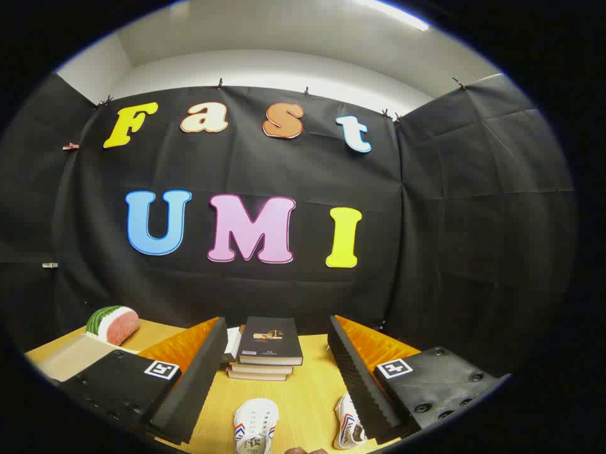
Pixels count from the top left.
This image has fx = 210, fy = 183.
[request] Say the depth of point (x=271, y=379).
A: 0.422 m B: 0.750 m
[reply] A
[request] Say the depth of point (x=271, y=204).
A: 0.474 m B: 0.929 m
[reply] B
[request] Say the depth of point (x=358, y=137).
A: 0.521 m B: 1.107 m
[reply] B
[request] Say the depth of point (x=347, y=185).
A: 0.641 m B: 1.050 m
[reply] B
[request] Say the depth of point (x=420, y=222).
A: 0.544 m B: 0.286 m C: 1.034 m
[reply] C
